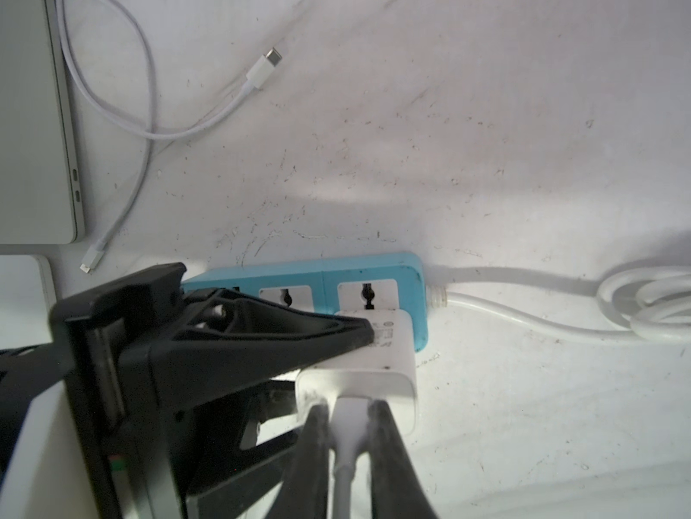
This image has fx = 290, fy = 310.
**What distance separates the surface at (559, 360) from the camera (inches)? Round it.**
around 7 inches

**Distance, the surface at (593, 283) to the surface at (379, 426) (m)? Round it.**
around 0.16 metres

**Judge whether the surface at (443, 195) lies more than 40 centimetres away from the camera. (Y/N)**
N

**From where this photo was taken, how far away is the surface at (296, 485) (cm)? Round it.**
around 6 centimetres

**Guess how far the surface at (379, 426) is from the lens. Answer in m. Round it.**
around 0.08 metres

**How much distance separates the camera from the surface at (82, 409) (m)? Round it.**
around 0.09 metres

